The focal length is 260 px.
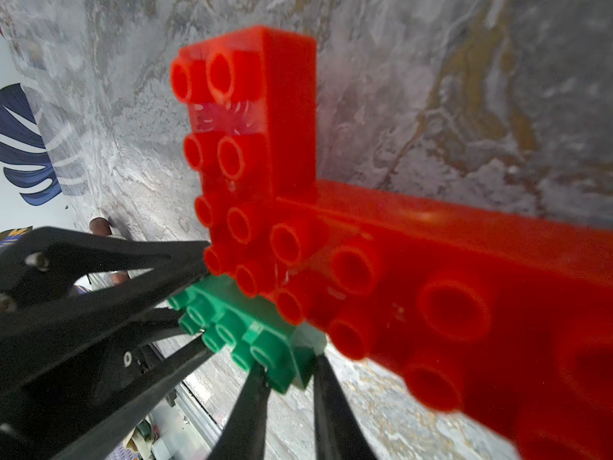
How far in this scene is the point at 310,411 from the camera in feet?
0.507

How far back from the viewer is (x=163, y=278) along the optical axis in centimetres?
9.9

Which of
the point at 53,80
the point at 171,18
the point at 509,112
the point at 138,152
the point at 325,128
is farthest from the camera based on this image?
the point at 53,80

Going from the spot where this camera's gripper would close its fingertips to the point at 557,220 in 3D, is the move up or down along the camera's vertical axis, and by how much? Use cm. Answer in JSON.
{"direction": "up", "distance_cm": 5.1}

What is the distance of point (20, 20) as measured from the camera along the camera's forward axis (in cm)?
26.1

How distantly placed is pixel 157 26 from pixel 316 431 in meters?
0.180

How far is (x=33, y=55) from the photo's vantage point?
273 millimetres

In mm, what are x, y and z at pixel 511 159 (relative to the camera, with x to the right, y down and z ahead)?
(49, -16, 64)

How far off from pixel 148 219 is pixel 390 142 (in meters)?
0.205

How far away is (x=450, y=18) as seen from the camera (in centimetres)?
6.1

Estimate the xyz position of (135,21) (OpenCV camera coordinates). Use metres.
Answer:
(-0.094, -0.106, 0.133)

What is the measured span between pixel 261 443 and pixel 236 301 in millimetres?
41

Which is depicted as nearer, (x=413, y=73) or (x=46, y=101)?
(x=413, y=73)

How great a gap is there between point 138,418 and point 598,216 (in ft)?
0.536

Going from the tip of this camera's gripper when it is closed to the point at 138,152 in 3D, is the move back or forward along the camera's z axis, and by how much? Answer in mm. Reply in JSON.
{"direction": "forward", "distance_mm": 84}

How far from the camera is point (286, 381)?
0.089m

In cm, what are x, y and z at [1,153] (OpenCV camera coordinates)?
(-53.8, -12.5, 42.0)

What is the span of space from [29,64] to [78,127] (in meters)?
0.153

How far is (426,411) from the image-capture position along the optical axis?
0.103m

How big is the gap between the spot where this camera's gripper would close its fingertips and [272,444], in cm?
15.9

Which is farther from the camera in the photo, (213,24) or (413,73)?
(213,24)

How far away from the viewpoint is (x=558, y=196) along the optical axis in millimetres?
61

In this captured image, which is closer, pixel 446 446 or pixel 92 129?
pixel 446 446

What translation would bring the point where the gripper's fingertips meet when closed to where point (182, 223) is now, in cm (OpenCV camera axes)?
(-8.1, -5.3, 7.7)

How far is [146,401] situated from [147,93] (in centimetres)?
15.3

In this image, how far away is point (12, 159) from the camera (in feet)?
1.417

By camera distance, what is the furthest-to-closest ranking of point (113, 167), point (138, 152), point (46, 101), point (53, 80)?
point (46, 101), point (53, 80), point (113, 167), point (138, 152)
